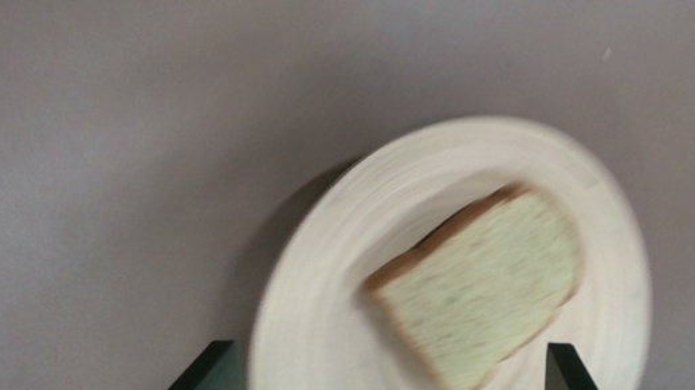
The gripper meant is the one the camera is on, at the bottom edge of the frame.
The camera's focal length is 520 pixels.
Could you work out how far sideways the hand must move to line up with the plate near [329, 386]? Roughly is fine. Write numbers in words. left five centimetres
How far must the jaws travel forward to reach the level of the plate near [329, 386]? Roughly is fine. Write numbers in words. sixteen centimetres
